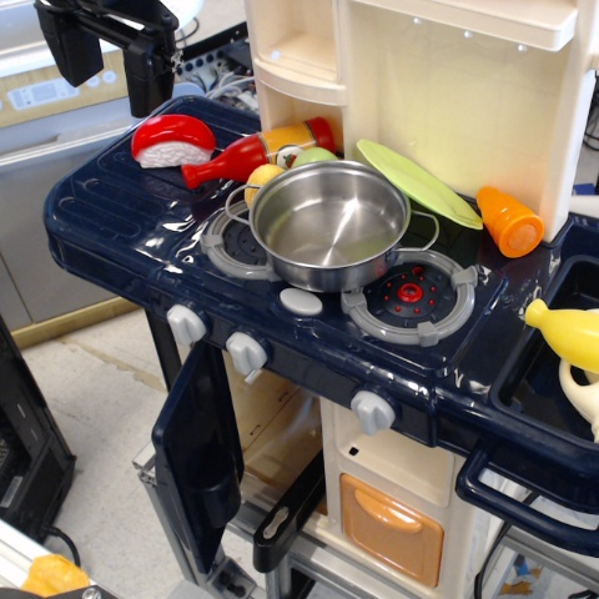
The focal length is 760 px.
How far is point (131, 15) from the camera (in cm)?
40.6
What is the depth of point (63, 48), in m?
0.445
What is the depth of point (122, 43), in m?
0.428
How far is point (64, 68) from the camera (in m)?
0.456
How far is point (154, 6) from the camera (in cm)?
41.4
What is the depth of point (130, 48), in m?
0.415
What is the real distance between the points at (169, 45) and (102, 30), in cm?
4.6
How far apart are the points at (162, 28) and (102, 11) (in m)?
0.036
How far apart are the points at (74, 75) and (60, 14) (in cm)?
4.1
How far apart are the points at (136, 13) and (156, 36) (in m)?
0.015
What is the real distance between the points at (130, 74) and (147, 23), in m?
0.036
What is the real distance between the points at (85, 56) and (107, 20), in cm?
4.5
